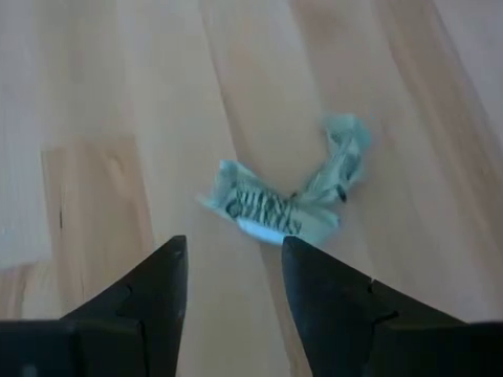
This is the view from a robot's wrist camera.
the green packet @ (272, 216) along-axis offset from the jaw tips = 3.1 cm
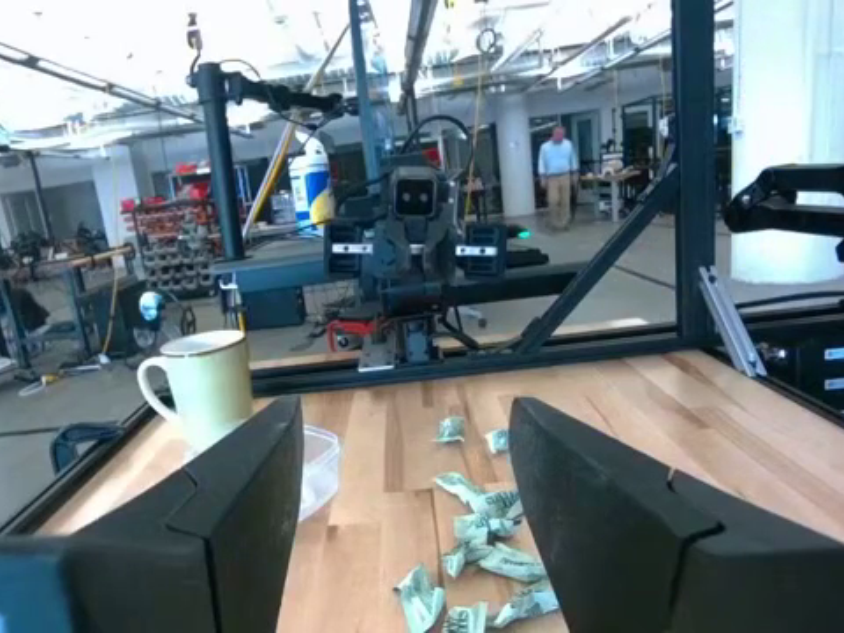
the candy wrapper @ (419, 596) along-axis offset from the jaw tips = 13.8 cm
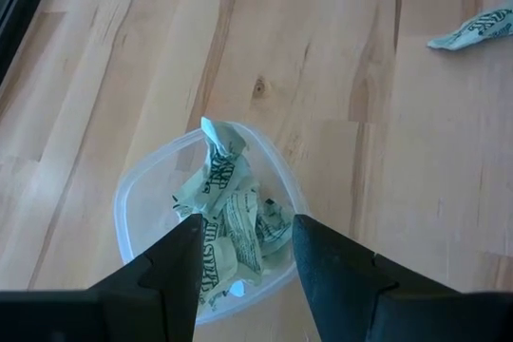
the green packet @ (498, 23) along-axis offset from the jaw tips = 9.2 cm
